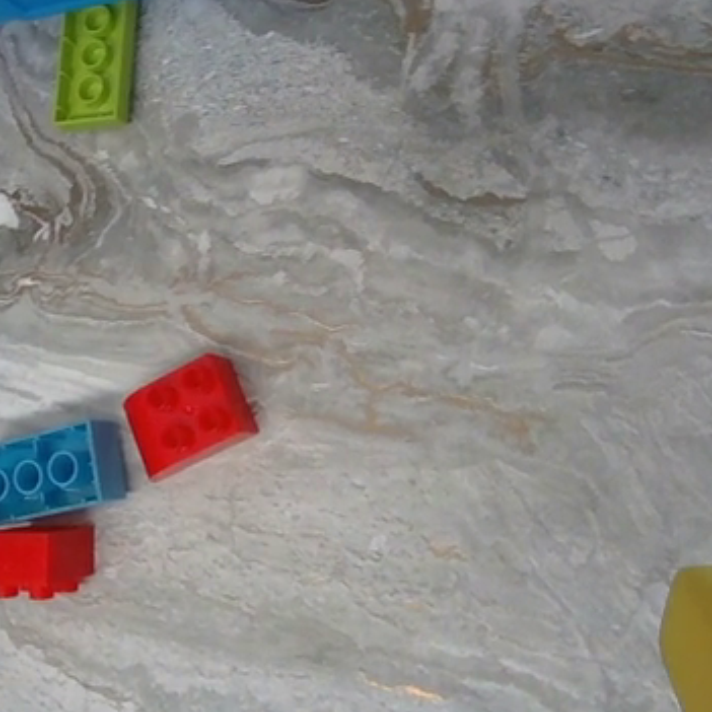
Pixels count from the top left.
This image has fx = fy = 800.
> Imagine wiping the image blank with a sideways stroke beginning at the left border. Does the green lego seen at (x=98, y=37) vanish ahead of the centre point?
yes
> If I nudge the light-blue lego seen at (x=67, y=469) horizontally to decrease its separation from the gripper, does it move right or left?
right
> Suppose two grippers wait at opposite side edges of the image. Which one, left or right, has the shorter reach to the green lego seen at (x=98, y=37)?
left
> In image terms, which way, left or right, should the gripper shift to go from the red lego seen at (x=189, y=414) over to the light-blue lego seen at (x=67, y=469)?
left
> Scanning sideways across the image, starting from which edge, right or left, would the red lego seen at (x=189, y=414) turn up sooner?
left
